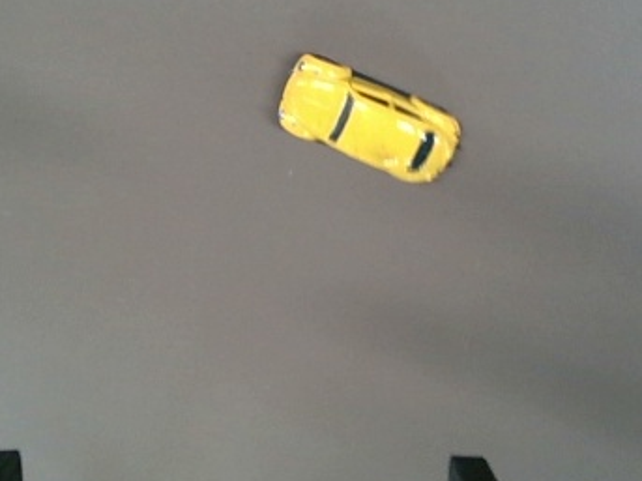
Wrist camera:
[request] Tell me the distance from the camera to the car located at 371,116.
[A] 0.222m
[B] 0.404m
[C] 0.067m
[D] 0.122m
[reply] [B] 0.404m
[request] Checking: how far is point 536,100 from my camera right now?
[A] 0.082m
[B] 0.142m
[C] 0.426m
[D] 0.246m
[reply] [C] 0.426m
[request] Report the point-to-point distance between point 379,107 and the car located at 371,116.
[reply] 0.007m
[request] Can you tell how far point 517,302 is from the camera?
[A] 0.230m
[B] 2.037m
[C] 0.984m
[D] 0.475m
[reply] [D] 0.475m
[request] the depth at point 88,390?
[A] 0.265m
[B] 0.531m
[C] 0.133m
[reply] [B] 0.531m
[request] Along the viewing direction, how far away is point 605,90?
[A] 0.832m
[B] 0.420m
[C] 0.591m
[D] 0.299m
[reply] [B] 0.420m
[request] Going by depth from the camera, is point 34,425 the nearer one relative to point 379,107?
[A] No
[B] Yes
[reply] [A] No
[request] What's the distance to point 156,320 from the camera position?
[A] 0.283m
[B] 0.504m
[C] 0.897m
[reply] [B] 0.504m
